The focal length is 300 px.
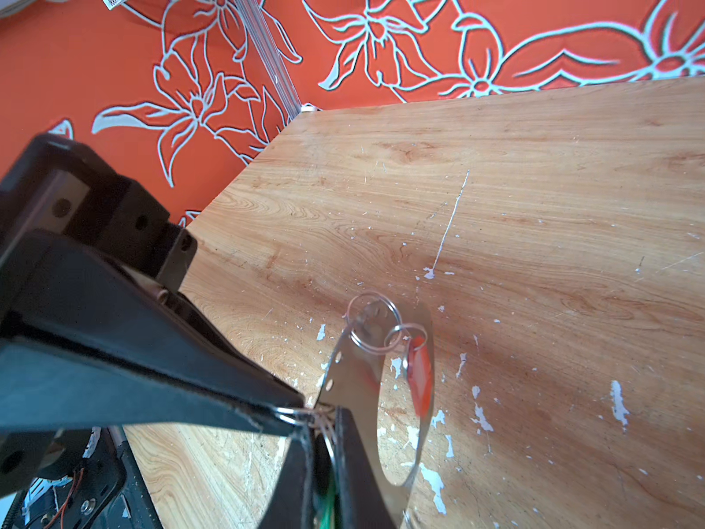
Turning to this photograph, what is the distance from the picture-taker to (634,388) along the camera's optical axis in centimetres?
23.3

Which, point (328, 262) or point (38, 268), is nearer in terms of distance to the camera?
point (38, 268)

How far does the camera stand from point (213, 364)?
0.268ft

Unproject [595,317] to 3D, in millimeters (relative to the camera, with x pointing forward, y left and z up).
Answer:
(268, -202, -41)

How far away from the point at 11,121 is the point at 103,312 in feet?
2.220

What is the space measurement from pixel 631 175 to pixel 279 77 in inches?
30.82

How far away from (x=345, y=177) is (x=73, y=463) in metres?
0.535

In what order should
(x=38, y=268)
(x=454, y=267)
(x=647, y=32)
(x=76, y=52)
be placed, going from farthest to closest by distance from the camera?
(x=76, y=52) → (x=647, y=32) → (x=454, y=267) → (x=38, y=268)

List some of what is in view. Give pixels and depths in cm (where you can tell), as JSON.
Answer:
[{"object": "key ring", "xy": [352, 375]}, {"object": "orange-red key", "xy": [421, 384], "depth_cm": 27.9}, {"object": "green key", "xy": [327, 507], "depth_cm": 7.7}]

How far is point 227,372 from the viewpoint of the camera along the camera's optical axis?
8.3cm

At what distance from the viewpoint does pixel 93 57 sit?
19.99 inches

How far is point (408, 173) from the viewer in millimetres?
482

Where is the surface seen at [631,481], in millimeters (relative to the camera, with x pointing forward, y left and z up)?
(205, -173, -127)

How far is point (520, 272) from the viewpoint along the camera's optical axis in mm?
315

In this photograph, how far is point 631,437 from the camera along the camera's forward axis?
0.218m

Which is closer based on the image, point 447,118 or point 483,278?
point 483,278

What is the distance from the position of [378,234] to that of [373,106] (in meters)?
0.396

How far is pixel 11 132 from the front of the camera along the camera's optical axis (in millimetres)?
448
